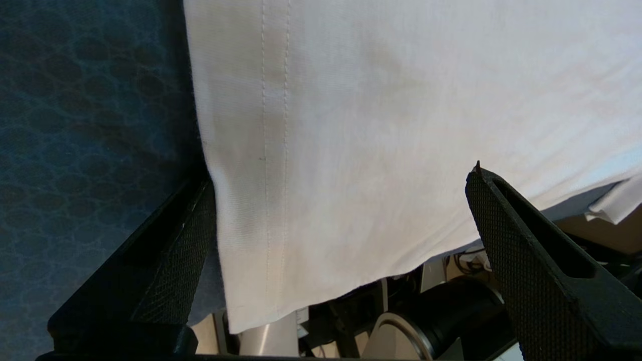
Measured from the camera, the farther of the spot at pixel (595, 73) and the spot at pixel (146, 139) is the spot at pixel (595, 73).
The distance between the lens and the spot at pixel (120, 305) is 6.6 centimetres.
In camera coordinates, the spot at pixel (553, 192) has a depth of 24.1 centimetres.
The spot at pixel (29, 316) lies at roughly 9.6 centimetres from the camera.
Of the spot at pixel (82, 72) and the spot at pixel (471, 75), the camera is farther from the spot at pixel (471, 75).
